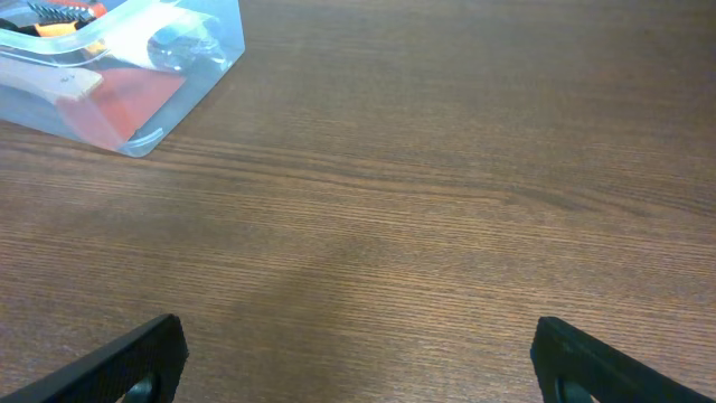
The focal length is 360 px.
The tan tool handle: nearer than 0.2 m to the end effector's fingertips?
No.
